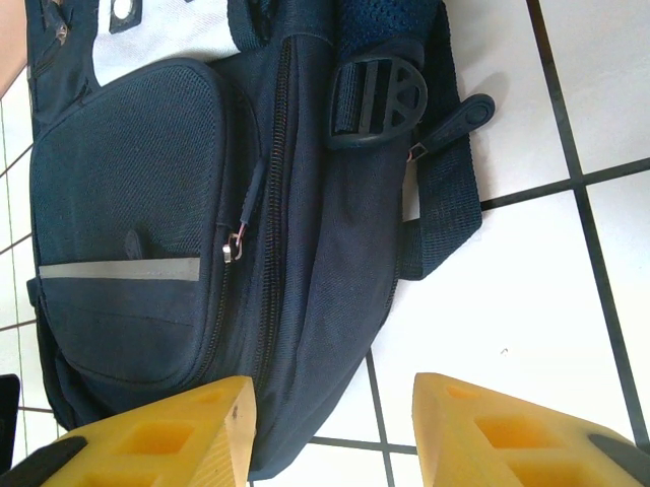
Question: which closer to fingertip, the bag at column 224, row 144 or the zipper at column 271, row 288
Answer: The zipper.

